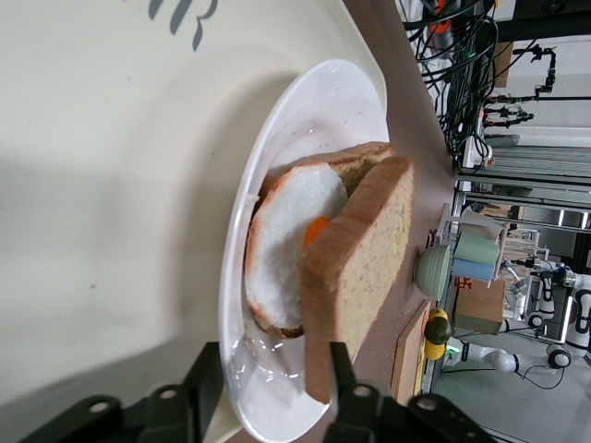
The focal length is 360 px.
> How far into the scene is pixel (x=57, y=170), counting from the camera? Measure in millimetres. Roughly is fine. Say it as you would aloud.
One hundred seven millimetres.
> What depth would a depth sensor at the camera report for the egg slice at (x=286, y=248)? Measure in millimetres. Roughly is fine. Say it as you would aloud.
One hundred seventy-two millimetres.
> For this photo, is pixel (x=361, y=218) or pixel (x=74, y=416) closer to the camera?
Pixel (x=74, y=416).
